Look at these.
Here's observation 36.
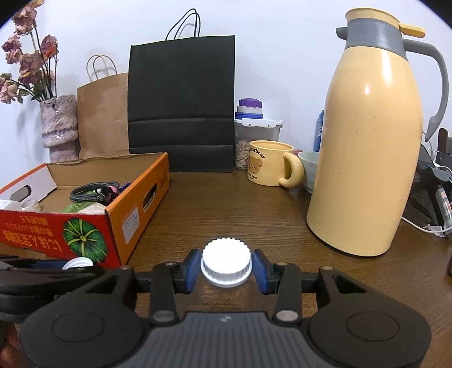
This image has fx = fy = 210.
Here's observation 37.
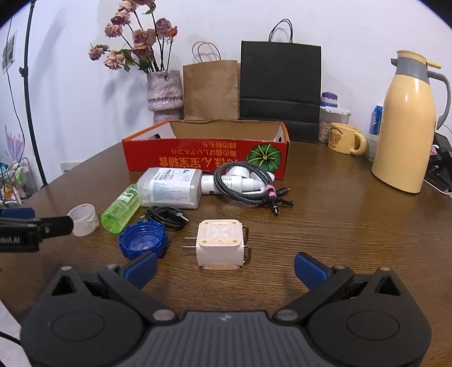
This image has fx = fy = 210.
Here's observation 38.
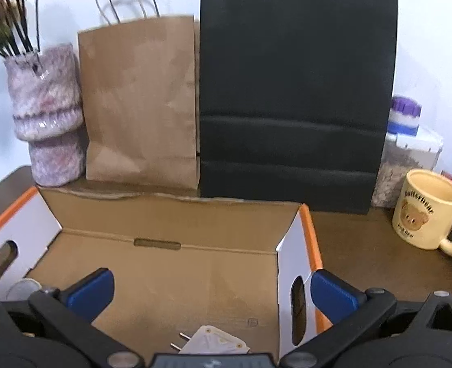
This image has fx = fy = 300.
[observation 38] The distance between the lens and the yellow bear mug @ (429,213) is 12.6 in.
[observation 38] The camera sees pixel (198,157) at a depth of 18.3 in.
